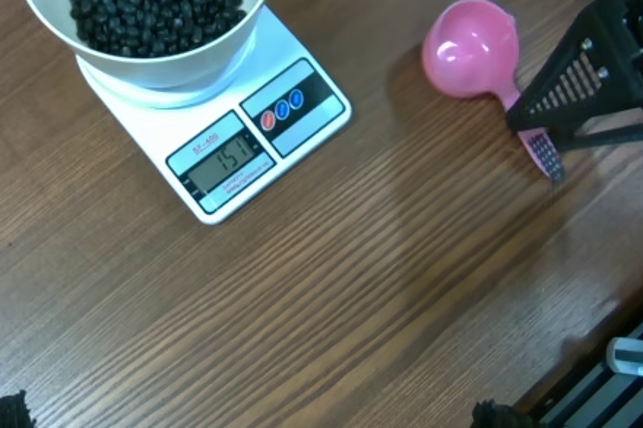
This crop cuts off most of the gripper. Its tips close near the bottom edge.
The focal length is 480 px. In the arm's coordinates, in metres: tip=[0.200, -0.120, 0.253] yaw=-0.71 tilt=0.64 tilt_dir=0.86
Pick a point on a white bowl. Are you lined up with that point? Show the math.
White bowl: at (165, 72)
Going straight down, the gripper lands at: (259, 365)
Gap right in the picture ≈ -0.063 m
Gap up in the picture ≈ 0.185 m
Picture right, in the arm's axes = (cos(yaw), sin(yaw)) = (cos(-0.71), sin(-0.71)) = (0.758, -0.652)
Picture up, in the arm's axes = (-sin(yaw), cos(yaw)) = (0.652, 0.758)
Move = gap right · picture right + gap up · picture up = -0.063 · (0.758, -0.652) + 0.185 · (0.652, 0.758) = (0.073, 0.181) m
New position = tip + move = (0.200, -0.120) + (0.073, 0.181) = (0.273, 0.061) m
Length of the move = √(0.073² + 0.181²) = 0.195 m
Lined up (within 0.02 m)? 0.195 ≥ 0.02, so no
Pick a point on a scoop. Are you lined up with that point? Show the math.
Scoop: at (471, 43)
Going straight down, the gripper lands at: (259, 365)
Gap right in the picture ≈ 0.162 m
Gap up in the picture ≈ 0.249 m
Picture right, in the arm's axes = (cos(yaw), sin(yaw)) = (cos(-0.71), sin(-0.71)) = (0.758, -0.652)
Picture up, in the arm's axes = (-sin(yaw), cos(yaw)) = (0.652, 0.758)
Move = gap right · picture right + gap up · picture up = 0.162 · (0.758, -0.652) + 0.249 · (0.652, 0.758) = (0.285, 0.083) m
New position = tip + move = (0.200, -0.120) + (0.285, 0.083) = (0.485, -0.037) m
Length of the move = √(0.285² + 0.083²) = 0.297 m
Lined up (within 0.02 m)? 0.297 ≥ 0.02, so no
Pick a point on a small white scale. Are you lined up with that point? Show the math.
Small white scale: at (224, 136)
Going straight down, the gripper lands at: (259, 365)
Gap right in the picture ≈ -0.030 m
Gap up in the picture ≈ 0.172 m
Picture right, in the arm's axes = (cos(yaw), sin(yaw)) = (cos(-0.71), sin(-0.71)) = (0.758, -0.652)
Picture up, in the arm's axes = (-sin(yaw), cos(yaw)) = (0.652, 0.758)
Move = gap right · picture right + gap up · picture up = -0.030 · (0.758, -0.652) + 0.172 · (0.652, 0.758) = (0.089, 0.150) m
New position = tip + move = (0.200, -0.120) + (0.089, 0.150) = (0.289, 0.030) m
Length of the move = √(0.089² + 0.150²) = 0.174 m
Lined up (within 0.02 m)? 0.174 ≥ 0.02, so no
